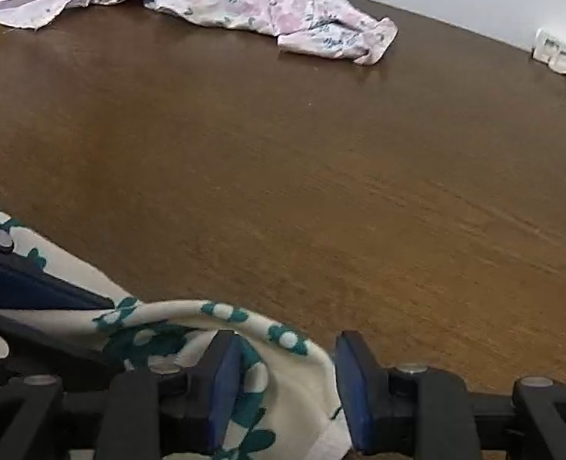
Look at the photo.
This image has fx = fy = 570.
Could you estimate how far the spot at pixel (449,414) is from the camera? About 8.4 centimetres.
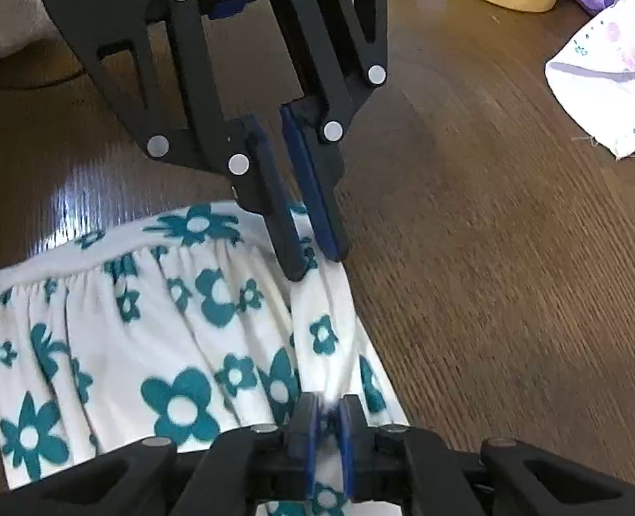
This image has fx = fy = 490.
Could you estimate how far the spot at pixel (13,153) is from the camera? About 25.9 centimetres.
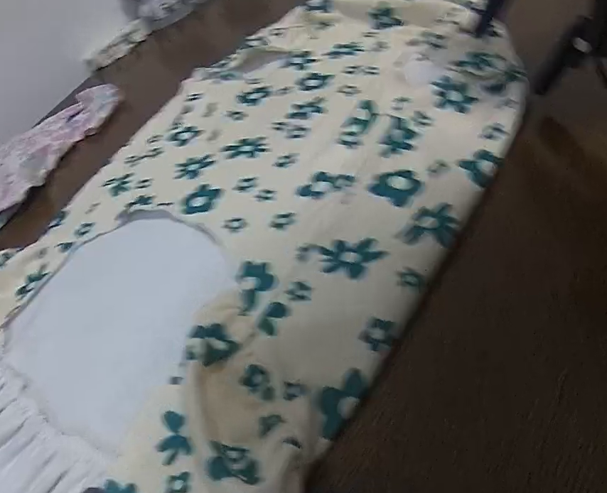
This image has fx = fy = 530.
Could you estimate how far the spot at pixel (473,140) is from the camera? About 29.5 centimetres.
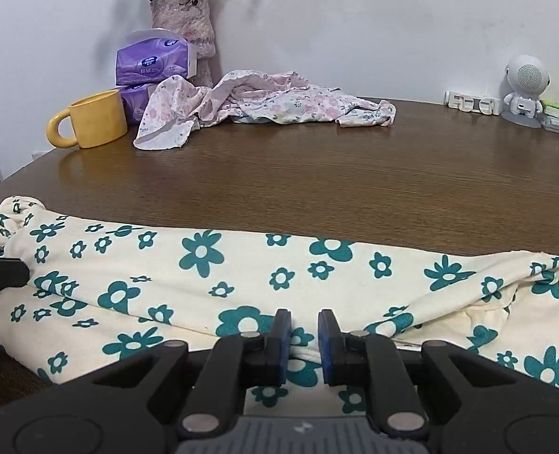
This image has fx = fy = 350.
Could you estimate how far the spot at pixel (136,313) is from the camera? About 18.1 centimetres.
